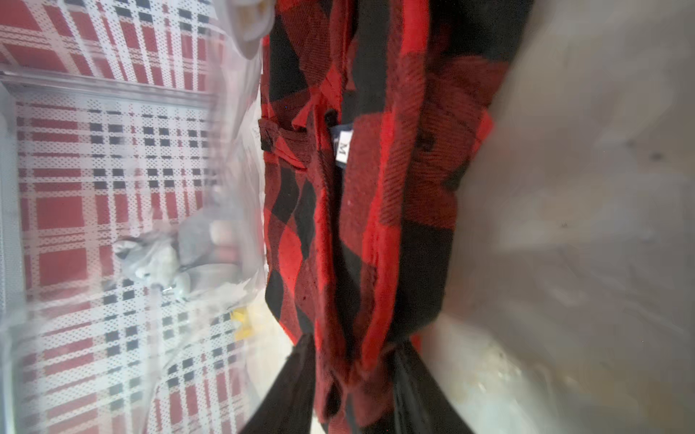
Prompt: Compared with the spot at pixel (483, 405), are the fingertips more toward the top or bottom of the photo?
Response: The fingertips are nearer the top of the photo than the spot at pixel (483, 405).

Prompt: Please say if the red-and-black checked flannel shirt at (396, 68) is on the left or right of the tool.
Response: Confirmed: right.

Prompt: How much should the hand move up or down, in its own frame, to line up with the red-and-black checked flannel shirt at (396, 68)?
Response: Move 0.091 meters up.

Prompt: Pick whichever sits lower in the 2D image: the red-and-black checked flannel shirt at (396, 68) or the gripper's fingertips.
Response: In the 2D image, the gripper's fingertips appear lower than the red-and-black checked flannel shirt at (396, 68).

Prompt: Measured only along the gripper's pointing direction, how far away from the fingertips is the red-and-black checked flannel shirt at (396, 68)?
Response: That'd be 0.014 meters.

